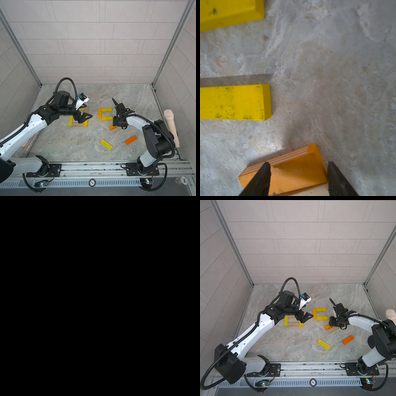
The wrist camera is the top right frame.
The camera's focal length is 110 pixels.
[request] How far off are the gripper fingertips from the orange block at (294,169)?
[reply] approx 0.6 cm
